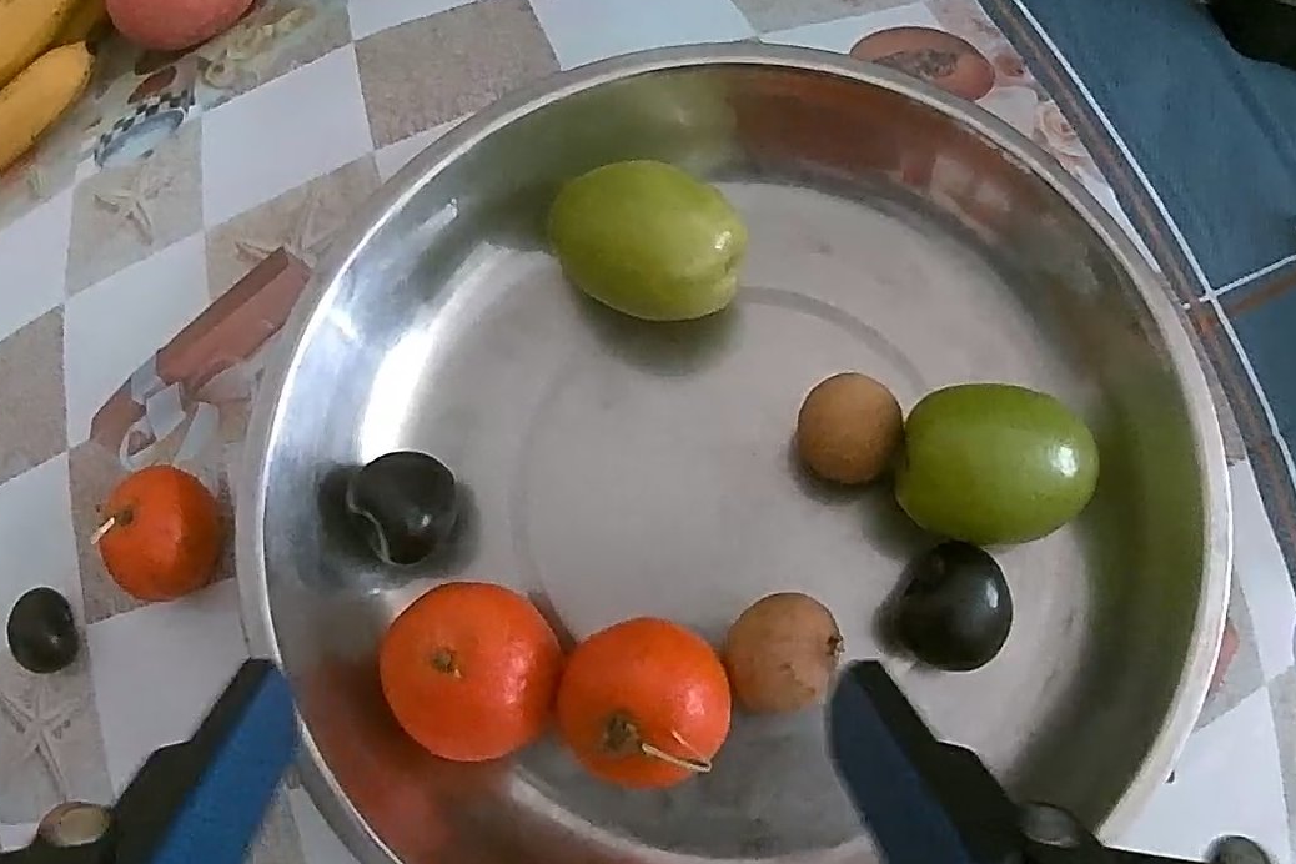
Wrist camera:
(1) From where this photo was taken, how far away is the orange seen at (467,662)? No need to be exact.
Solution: That's 15 cm.
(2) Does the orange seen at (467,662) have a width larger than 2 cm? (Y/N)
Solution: Y
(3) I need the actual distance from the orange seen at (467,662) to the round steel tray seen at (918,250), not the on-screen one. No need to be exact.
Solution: It's about 16 cm.
